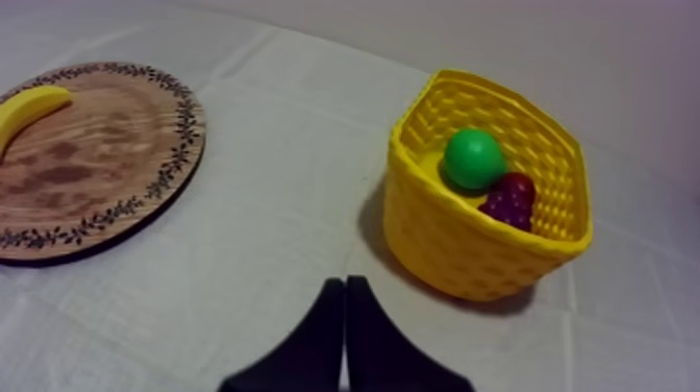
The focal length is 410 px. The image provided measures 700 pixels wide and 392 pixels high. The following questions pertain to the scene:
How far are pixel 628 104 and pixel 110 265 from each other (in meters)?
0.770

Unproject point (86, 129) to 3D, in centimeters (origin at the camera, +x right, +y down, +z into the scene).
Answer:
(-29.3, -7.3, 35.5)

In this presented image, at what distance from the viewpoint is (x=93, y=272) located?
0.848ft

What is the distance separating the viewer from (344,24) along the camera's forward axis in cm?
60.8

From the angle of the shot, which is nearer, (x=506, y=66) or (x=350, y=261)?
(x=350, y=261)

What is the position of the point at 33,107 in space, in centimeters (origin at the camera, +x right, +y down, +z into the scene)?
(-35.9, -9.9, 32.8)

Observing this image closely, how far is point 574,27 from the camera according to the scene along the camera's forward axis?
0.535 metres

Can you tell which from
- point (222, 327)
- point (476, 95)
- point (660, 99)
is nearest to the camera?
point (222, 327)

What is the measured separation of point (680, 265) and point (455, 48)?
49.6 centimetres

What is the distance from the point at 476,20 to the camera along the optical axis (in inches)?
22.30

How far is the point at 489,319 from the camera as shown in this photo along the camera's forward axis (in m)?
0.329

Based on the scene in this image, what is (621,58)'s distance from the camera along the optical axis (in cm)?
54.5

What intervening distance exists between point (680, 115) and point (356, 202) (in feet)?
2.117

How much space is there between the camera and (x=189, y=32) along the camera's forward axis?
0.541 m

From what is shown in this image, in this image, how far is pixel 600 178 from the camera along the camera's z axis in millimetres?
561

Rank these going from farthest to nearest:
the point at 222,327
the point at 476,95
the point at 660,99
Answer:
the point at 660,99 → the point at 476,95 → the point at 222,327

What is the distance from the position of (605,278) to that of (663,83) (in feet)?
1.339

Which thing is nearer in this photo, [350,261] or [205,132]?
[350,261]

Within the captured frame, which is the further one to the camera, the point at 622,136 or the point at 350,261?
the point at 622,136

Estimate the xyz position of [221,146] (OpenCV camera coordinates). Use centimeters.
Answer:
(-14.2, -5.2, 39.2)

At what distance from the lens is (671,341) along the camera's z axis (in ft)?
1.184

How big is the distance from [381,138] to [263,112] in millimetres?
140

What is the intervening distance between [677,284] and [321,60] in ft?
2.015
